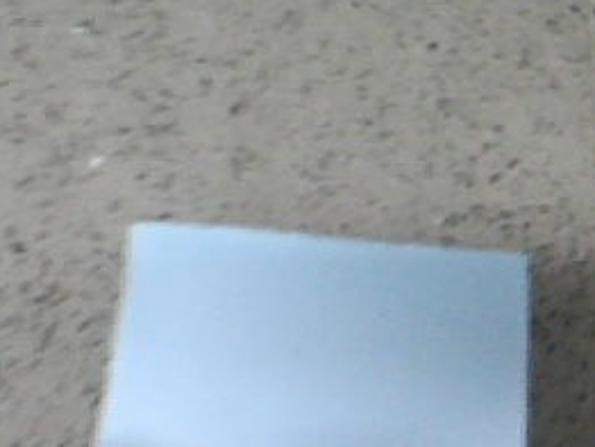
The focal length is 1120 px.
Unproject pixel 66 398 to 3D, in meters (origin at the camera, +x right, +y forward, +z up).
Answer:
(-0.044, 0.216, -0.034)

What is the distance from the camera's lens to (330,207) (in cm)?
22.9

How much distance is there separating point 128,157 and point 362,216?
5.0 cm

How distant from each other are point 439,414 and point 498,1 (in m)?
0.12

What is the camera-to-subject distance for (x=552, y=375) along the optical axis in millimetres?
217

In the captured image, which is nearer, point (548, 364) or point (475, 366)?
point (475, 366)

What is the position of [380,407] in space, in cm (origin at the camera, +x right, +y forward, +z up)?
(1.2, 15.5, -2.6)

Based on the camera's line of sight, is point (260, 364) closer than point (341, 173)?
Yes

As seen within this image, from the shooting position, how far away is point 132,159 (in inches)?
9.19

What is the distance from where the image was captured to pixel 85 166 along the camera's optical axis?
9.17 inches

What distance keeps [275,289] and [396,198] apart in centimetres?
7.4

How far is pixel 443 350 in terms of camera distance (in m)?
0.16

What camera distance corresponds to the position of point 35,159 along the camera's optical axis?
234 millimetres

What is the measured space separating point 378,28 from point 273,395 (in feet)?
0.37

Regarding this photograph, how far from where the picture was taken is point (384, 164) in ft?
0.76

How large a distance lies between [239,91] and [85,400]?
7.2 centimetres

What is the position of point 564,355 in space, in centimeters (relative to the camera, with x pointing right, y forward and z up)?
(5.2, 21.8, -2.6)

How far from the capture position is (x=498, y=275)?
0.531 ft

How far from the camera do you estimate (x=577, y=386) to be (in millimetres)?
216
